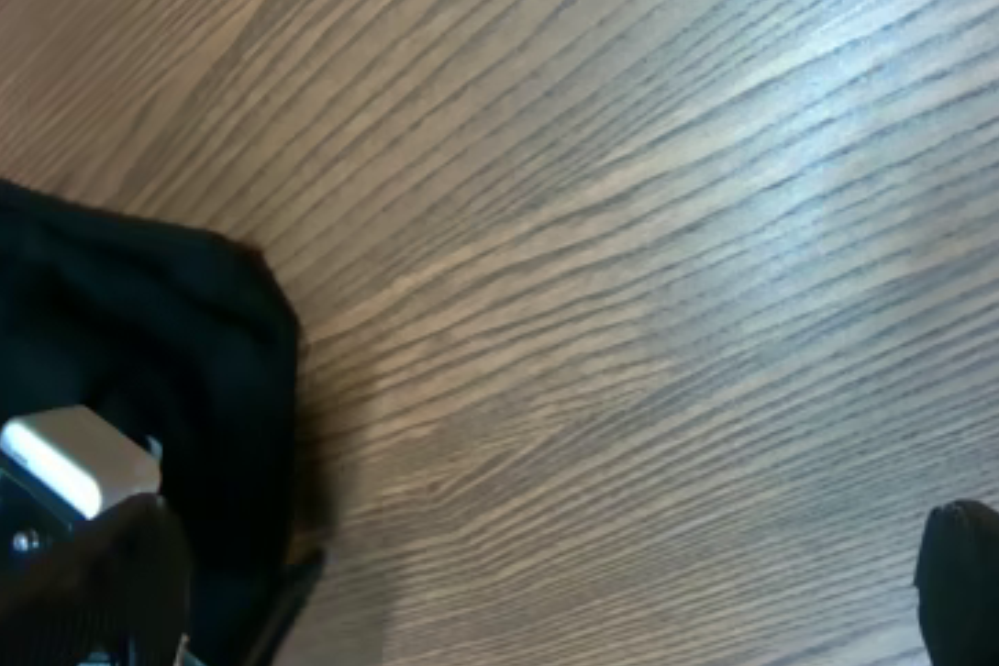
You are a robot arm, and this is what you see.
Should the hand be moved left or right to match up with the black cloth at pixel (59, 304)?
left
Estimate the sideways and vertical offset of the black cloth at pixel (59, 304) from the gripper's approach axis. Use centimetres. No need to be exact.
left by 21 cm and down by 12 cm
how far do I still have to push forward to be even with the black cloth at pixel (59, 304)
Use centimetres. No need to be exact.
roughly 26 cm
